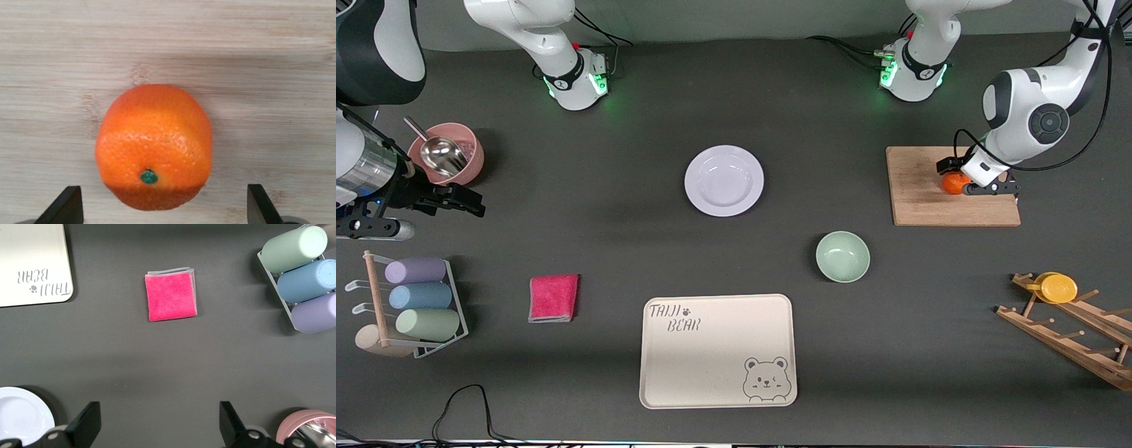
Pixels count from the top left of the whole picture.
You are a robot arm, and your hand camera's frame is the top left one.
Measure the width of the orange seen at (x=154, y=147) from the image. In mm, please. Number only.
62

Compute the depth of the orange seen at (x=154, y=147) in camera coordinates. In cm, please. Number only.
13.8

